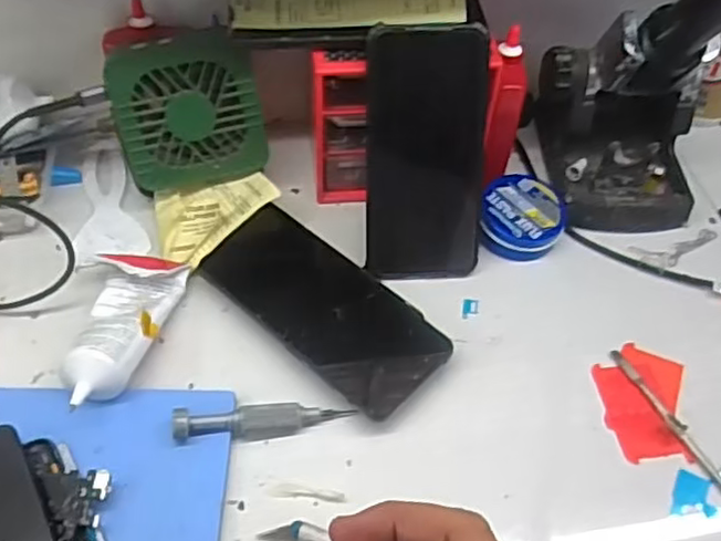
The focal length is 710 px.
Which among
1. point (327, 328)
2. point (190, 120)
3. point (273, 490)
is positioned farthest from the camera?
point (190, 120)

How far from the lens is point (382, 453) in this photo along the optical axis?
0.413 metres

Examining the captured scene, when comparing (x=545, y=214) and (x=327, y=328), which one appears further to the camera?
(x=545, y=214)

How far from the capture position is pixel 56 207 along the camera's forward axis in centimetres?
52.2

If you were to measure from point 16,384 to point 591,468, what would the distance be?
0.352 metres

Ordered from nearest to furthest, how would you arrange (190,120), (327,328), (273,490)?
(273,490), (327,328), (190,120)

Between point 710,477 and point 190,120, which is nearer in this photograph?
point 710,477

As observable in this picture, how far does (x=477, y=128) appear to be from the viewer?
47.0cm

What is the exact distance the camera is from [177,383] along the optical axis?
43.9 cm

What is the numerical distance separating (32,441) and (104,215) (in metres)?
0.188

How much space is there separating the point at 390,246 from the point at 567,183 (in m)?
0.166

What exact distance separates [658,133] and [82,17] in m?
0.426

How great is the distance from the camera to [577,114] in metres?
0.525

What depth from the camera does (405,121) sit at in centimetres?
45.7

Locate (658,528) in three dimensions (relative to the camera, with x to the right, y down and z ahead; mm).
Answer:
(167, 145, 391)

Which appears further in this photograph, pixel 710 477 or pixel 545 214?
pixel 545 214

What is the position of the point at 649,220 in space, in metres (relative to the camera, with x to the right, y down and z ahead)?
(0.212, -0.036, 0.517)

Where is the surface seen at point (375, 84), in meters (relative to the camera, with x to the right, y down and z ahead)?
(0.010, -0.117, 0.450)

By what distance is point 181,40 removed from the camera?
0.476 meters

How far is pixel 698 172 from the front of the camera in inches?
23.09

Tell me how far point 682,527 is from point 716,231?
0.807 ft

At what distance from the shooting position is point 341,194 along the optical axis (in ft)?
1.771

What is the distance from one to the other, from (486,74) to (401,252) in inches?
5.04
